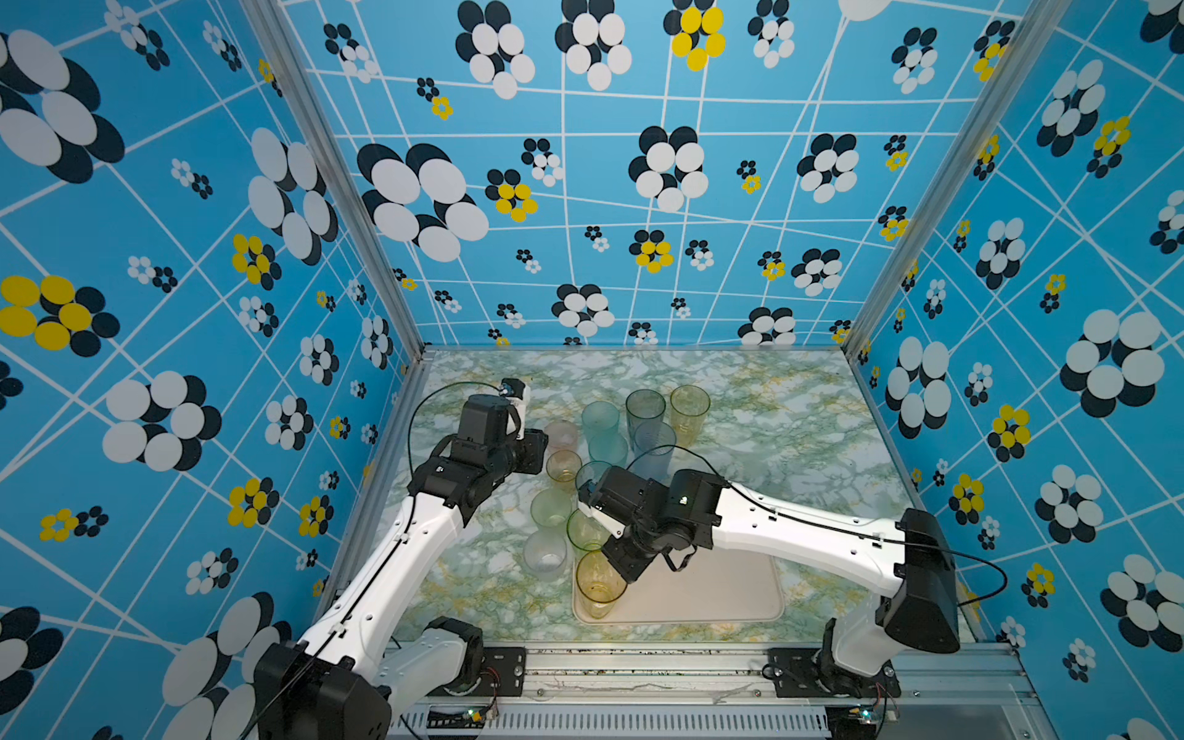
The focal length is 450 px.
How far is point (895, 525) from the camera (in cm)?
44.7
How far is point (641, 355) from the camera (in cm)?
122.0
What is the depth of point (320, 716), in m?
0.377
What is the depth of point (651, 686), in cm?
74.2
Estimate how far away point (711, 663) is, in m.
0.772
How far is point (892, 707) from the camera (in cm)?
70.5
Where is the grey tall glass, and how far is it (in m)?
(652, 404), 0.947 m
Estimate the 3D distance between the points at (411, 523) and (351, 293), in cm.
68.5
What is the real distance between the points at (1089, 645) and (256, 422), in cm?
128.8
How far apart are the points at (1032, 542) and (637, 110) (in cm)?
99.0
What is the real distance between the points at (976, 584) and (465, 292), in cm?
125.4
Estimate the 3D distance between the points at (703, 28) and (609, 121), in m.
0.205
